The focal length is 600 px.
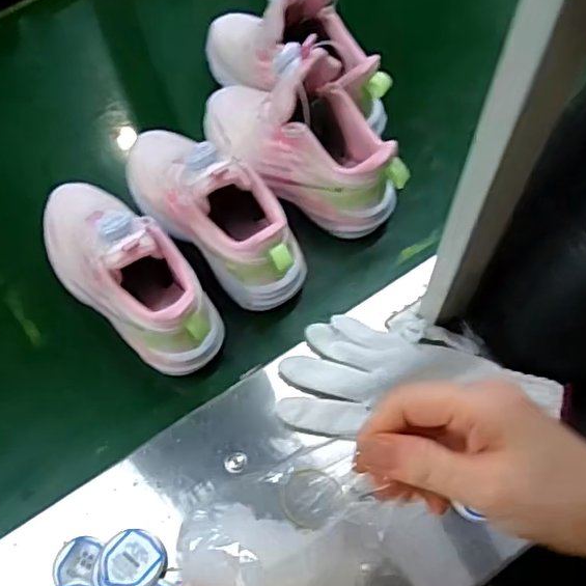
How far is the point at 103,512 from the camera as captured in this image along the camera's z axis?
0.442m

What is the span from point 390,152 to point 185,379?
25.9 centimetres

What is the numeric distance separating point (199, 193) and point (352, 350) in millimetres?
174

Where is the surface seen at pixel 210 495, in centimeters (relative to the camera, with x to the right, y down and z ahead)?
(-6.5, 15.9, 44.6)

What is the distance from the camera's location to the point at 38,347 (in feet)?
1.804

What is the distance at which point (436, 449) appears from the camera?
0.845 ft

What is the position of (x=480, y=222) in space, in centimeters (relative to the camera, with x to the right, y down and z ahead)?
(11.6, -3.9, 39.4)

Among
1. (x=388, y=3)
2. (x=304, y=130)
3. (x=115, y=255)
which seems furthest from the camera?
(x=388, y=3)

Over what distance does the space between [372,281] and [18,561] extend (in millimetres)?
387

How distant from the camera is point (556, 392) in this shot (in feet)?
1.468

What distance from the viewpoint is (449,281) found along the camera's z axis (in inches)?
17.69

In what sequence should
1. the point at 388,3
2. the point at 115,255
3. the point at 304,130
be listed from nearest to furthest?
the point at 115,255 < the point at 304,130 < the point at 388,3

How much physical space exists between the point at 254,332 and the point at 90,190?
0.202 metres

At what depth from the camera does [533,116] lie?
12.90 inches

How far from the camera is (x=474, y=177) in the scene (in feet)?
1.224

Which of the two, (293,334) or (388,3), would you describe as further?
(388,3)

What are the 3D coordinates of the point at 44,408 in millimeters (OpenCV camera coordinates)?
(-222, 106, 520)

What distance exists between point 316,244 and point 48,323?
26.7 cm

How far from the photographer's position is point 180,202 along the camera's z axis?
1.707 feet

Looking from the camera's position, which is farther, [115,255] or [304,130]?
[304,130]

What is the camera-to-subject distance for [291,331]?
0.566 m

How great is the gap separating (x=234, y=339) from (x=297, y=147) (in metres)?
0.176
